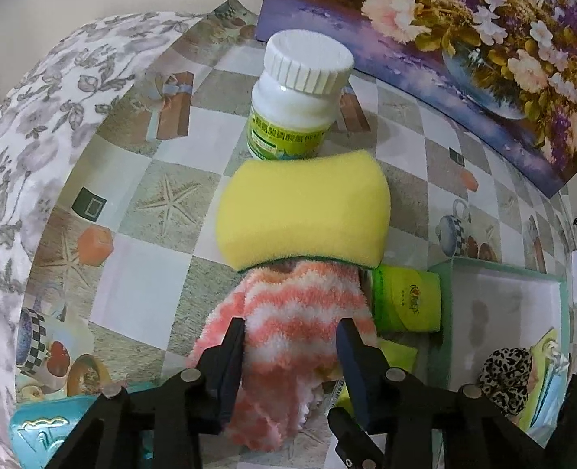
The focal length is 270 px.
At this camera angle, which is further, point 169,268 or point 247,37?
point 247,37

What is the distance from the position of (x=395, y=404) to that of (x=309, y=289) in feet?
0.239

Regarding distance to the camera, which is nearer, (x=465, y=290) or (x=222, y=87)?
(x=465, y=290)

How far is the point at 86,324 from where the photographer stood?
5.39 inches

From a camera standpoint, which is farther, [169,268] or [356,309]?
[169,268]

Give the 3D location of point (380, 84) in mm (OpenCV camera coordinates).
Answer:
(117, -196, 291)

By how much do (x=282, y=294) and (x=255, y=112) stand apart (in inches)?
4.55

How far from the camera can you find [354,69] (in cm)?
29.2

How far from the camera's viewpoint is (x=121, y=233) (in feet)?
0.541

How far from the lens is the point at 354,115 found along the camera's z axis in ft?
0.833

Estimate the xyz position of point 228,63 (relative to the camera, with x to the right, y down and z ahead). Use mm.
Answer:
(-67, -195, 251)

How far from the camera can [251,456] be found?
131 millimetres

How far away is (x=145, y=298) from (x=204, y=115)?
16.3 centimetres

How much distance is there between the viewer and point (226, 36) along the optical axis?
0.880ft

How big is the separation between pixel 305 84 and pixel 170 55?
196 mm

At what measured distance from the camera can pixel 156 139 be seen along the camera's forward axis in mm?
196

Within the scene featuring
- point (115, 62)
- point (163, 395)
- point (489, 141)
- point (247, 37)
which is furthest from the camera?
point (489, 141)

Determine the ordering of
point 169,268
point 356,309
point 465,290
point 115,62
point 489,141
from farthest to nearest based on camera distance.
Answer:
point 489,141 → point 115,62 → point 465,290 → point 169,268 → point 356,309

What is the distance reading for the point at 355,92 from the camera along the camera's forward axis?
0.890 feet

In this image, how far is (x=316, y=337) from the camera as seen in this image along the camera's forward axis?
0.118 meters

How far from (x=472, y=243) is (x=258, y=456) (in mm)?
273

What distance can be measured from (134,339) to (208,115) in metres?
0.192

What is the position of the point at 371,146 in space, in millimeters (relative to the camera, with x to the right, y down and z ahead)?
(80, -87, 242)
